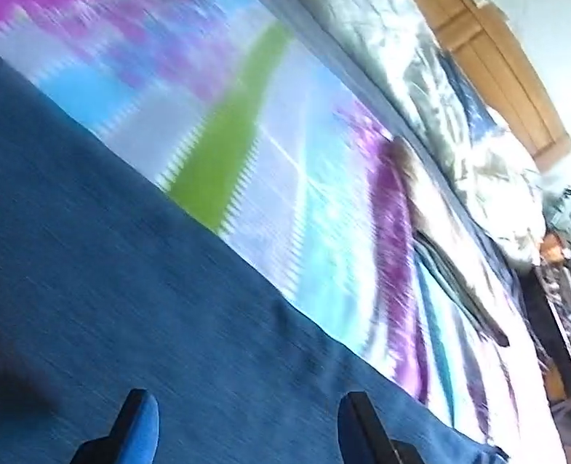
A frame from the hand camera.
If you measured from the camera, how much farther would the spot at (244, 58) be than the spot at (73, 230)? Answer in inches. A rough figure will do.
Roughly 11 inches farther from the camera.
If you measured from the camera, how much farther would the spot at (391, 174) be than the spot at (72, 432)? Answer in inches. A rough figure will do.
Roughly 21 inches farther from the camera.
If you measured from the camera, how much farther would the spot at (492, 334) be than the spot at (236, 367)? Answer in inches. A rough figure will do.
Roughly 17 inches farther from the camera.
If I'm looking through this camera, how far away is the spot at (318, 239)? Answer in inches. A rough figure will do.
Its depth is about 13 inches.
